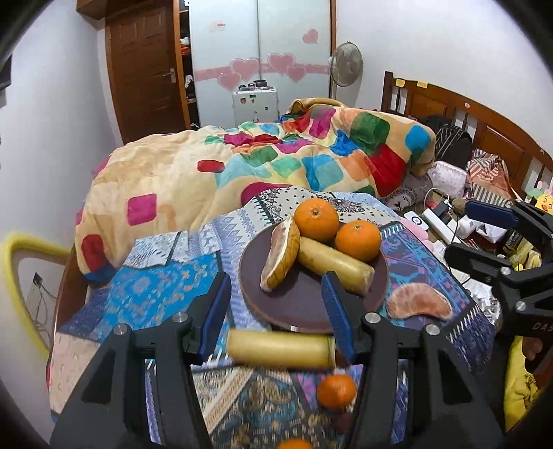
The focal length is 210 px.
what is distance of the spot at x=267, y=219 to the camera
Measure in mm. 414 mm
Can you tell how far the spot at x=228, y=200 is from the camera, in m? 0.456 m
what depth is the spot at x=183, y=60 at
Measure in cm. 131.5 cm
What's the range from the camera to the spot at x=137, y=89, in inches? 64.6 in
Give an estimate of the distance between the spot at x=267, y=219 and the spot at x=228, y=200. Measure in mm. 106 mm
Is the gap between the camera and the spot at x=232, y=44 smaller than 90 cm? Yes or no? no
